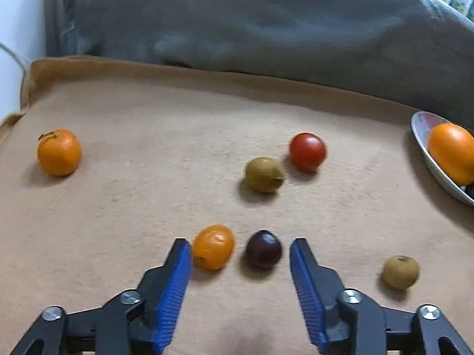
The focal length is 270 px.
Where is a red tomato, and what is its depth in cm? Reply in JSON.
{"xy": [306, 152], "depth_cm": 21.6}
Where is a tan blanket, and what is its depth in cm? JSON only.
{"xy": [113, 226], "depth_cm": 15.9}
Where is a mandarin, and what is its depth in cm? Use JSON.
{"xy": [59, 152], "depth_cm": 16.6}
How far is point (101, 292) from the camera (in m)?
0.128
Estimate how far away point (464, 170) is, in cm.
21.8
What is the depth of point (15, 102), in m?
0.206
